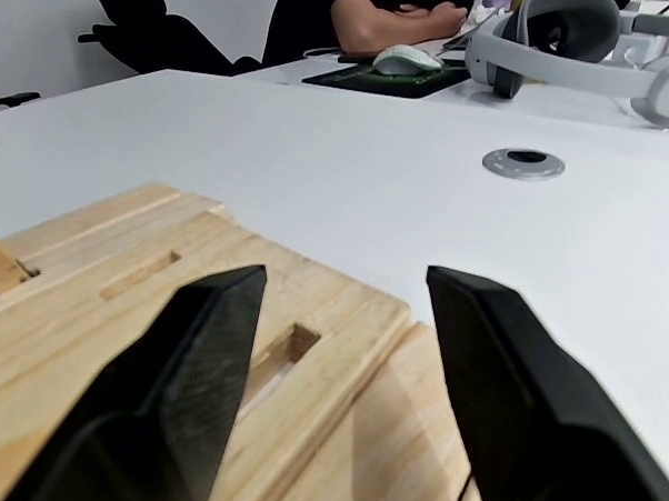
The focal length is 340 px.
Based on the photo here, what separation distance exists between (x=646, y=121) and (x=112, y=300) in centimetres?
47.1

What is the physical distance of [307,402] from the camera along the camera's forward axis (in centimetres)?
9.9

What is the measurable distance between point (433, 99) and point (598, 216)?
0.311 metres

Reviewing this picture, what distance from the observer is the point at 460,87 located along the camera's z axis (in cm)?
50.8

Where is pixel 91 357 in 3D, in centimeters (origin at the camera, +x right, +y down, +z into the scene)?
(-8.6, 3.8, 11.9)

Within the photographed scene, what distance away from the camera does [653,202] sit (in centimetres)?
21.6

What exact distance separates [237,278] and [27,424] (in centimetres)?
8.4

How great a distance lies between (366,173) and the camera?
280 mm

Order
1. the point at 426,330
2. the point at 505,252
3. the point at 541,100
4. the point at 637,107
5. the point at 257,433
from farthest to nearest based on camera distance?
the point at 541,100, the point at 637,107, the point at 505,252, the point at 426,330, the point at 257,433

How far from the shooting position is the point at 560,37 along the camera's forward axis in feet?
1.550

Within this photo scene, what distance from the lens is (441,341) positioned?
0.091m

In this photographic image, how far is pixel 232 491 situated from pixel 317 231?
6.08 inches

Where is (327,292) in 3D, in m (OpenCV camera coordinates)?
(-0.003, 0.017, 0.136)

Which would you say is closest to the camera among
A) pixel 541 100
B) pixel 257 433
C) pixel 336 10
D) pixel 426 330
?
pixel 257 433

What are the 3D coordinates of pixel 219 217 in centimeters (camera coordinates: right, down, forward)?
(-6.5, -1.9, 19.1)

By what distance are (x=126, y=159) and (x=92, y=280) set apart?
9.18 inches

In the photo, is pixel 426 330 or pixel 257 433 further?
pixel 426 330

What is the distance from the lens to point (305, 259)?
6.08 inches

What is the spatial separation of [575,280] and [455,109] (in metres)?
0.305

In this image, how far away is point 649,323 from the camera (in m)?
0.142

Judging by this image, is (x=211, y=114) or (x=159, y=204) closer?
(x=159, y=204)

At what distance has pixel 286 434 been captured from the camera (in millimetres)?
92

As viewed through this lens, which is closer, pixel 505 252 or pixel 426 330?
pixel 426 330
